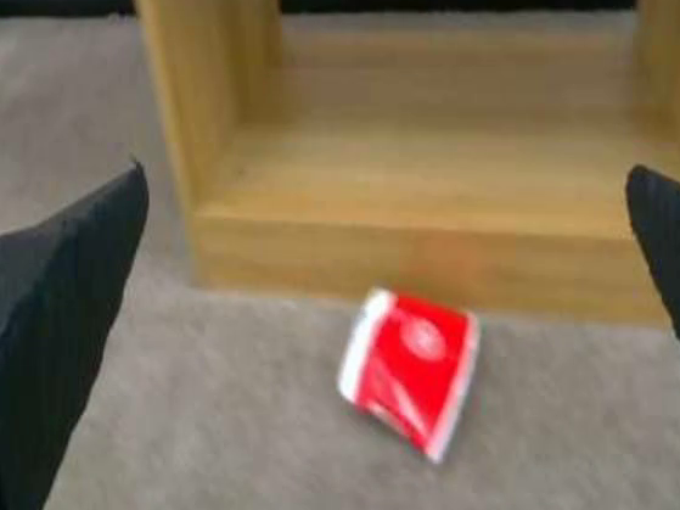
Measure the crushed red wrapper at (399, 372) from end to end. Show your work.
True size ≈ 12.7 cm
Edge pixels: (343, 355), (468, 393)
Apparent size = √((468 - 343)² + (393 - 355)²) = 131 px
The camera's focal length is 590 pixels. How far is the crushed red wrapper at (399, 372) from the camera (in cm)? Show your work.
Distance from the camera = focal length · true size / apparent size = 590 · 12.7 / 131 = 57.2 cm
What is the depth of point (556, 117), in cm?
76.2
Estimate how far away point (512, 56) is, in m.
0.874
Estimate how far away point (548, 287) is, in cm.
65.9
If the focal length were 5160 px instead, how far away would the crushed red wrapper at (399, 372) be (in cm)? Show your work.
Distance from the camera = focal length · true size / apparent size = 5160 · 12.7 / 131 = 500.2 cm
